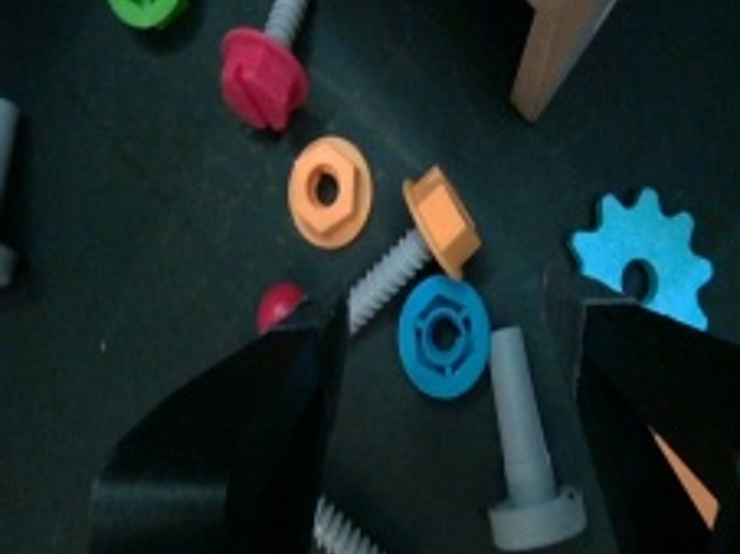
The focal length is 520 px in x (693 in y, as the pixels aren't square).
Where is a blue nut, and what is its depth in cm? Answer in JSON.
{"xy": [443, 332], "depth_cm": 17.1}
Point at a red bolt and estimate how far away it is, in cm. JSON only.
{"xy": [253, 60], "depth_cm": 15.3}
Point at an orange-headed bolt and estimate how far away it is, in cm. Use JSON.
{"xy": [443, 217], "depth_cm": 14.9}
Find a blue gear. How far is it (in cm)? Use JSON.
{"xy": [653, 257], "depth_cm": 17.1}
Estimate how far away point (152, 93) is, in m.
0.179
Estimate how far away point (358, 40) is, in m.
0.178
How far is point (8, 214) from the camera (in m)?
0.178
